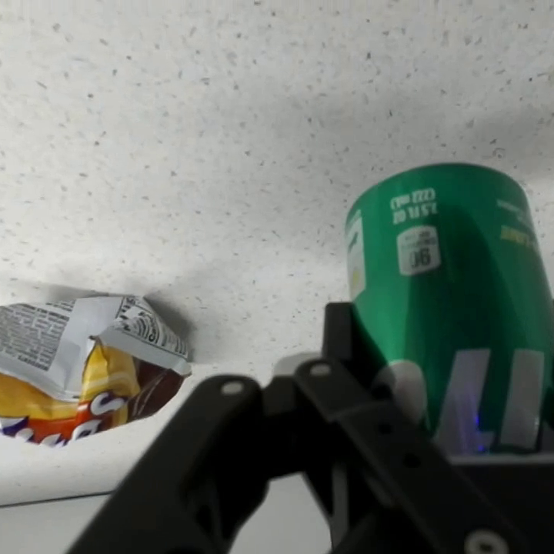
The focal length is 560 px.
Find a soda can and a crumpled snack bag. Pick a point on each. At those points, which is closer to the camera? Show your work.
Soda can: pixel (452, 254), depth ≈ 13.7 cm
Crumpled snack bag: pixel (49, 349), depth ≈ 27.6 cm
Comparison: 13.7 < 27.6
Answer: soda can
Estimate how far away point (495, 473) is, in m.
0.094
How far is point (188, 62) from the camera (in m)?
0.211
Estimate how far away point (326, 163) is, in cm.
25.5
